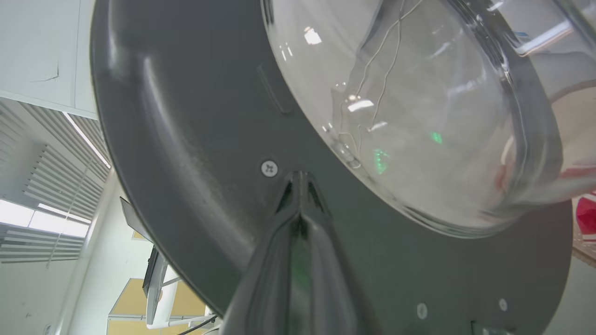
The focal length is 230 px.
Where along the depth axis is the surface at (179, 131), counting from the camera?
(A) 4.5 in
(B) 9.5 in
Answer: (A)
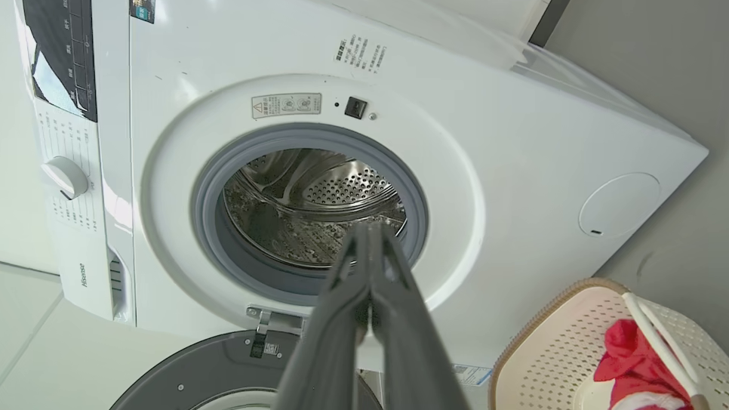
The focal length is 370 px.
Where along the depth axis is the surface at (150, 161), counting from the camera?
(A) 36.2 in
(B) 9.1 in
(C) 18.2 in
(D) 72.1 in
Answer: (C)
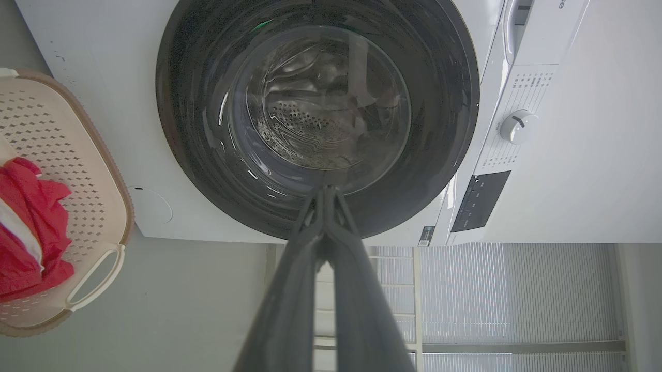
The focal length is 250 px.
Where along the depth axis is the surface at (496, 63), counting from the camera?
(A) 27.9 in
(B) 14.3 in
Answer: (B)
